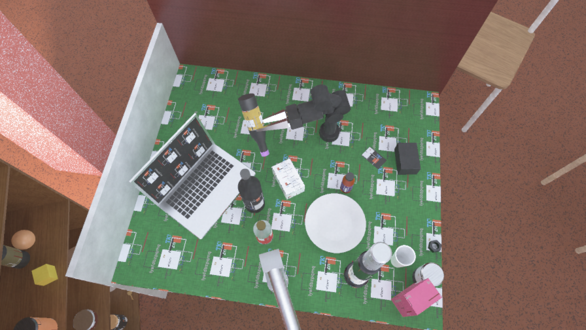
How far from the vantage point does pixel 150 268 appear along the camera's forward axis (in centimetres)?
132.8

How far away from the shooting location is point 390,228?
137.8 cm

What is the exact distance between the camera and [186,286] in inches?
51.32

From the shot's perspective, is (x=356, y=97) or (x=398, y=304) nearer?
(x=398, y=304)

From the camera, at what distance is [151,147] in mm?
1496

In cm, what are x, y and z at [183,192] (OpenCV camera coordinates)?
(-41.2, 10.2, 142.6)

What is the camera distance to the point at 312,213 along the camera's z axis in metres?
1.386

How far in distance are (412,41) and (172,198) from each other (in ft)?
3.434

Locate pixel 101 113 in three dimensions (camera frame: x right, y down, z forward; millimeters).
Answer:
(-1153, -309, 2286)

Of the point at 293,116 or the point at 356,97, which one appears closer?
the point at 293,116

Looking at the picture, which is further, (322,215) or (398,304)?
(322,215)

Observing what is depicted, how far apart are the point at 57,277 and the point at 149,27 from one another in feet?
5.991

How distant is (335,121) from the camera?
1379 millimetres

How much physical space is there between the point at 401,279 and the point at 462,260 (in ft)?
2.589

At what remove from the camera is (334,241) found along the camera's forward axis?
135.6 cm

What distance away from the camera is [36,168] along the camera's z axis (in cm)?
214.6

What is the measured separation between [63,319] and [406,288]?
1139mm
